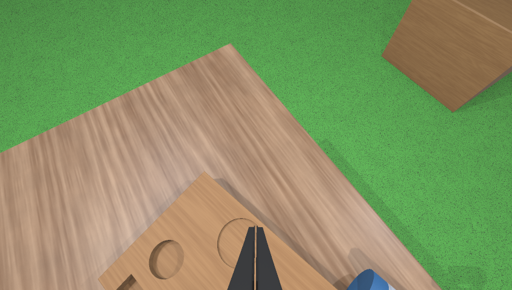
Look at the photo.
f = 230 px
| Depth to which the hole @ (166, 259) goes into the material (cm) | 0.9 cm |
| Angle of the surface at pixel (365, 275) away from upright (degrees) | 0° |
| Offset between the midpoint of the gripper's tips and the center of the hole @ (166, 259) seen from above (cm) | 10.4 cm |
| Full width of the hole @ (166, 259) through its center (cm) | 3.8 cm |
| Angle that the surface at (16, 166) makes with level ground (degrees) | 0° |
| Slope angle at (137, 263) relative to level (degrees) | 0° |
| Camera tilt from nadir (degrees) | 26° |
